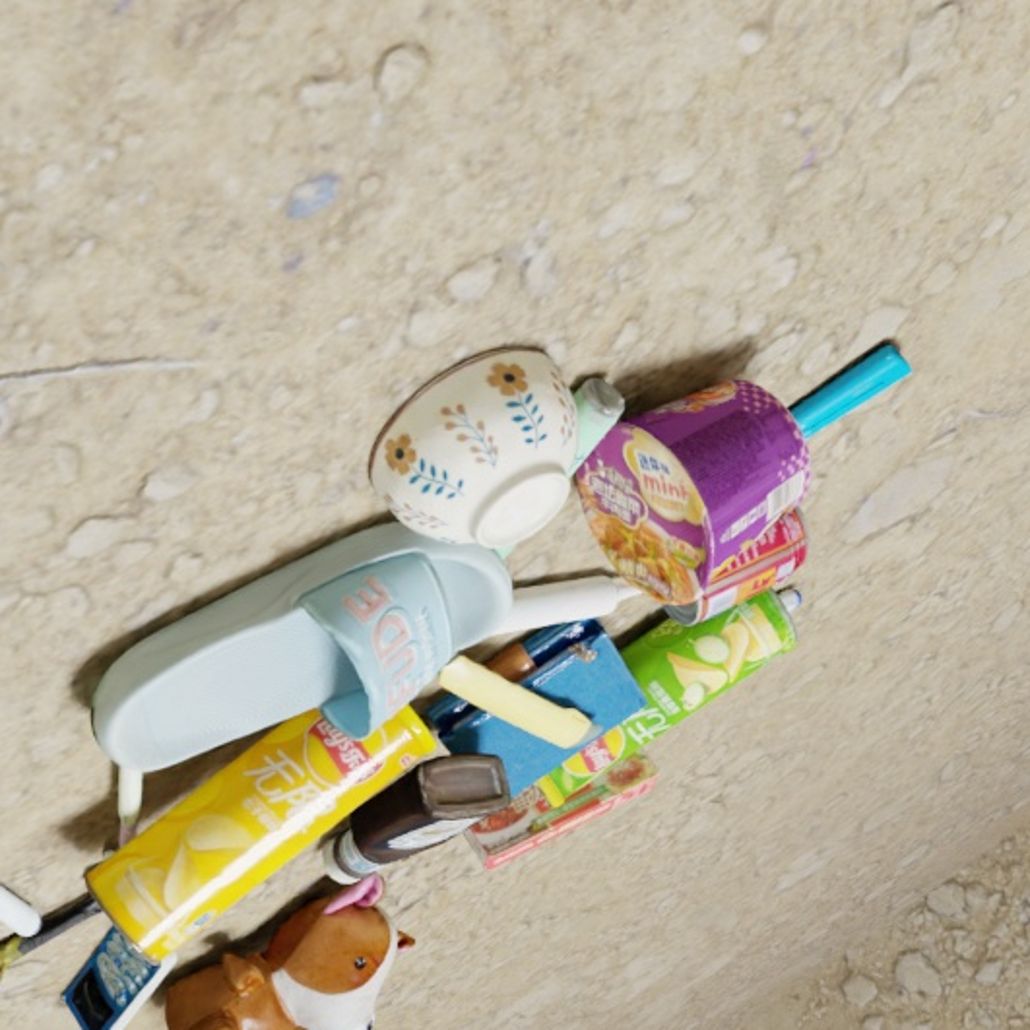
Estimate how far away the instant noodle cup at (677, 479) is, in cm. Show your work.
Edges: (573, 482), (808, 482)
Real size parallel to the image plane: about 13.3 cm
Size in pixels = 808 - 573 = 235 px
Focal length: about 1780 px
Distance = focal length * real size / size in pixels = 1780 * 13.3 / 235 = 100.7 cm
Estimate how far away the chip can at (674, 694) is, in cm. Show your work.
Edges: (537, 782), (800, 602)
Real size parallel to the image plane: about 22.9 cm
Size in pixels = sqrt((800 - 537)^2 + (782 - 602)^2) = 319 px
Distance = focal length * real size / size in pixels = 1780 * 22.9 / 319 = 127.8 cm
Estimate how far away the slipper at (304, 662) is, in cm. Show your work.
Edges: (99, 745), (487, 551)
Real size parallel to the image plane: about 23.2 cm
Size in pixels = sqrt((487 - 99)^2 + (745 - 551)^2) = 434 px
Distance = focal length * real size / size in pixels = 1780 * 23.2 / 434 = 95.2 cm
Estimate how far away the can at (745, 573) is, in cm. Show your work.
Edges: (669, 618), (803, 517)
Real size parallel to the image plane: about 10.9 cm
Size in pixels = sqrt((803 - 669)^2 + (618 - 517)^2) = 168 px
Distance = focal length * real size / size in pixels = 1780 * 10.9 / 168 = 115.5 cm
